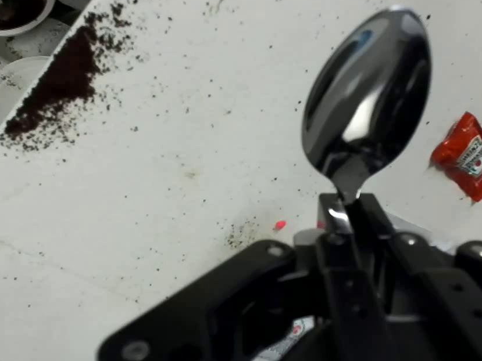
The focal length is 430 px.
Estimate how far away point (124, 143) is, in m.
0.212
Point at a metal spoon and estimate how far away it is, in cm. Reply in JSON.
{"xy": [370, 89], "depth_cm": 14.2}
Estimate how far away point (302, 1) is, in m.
0.221
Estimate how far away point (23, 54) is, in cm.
61.8
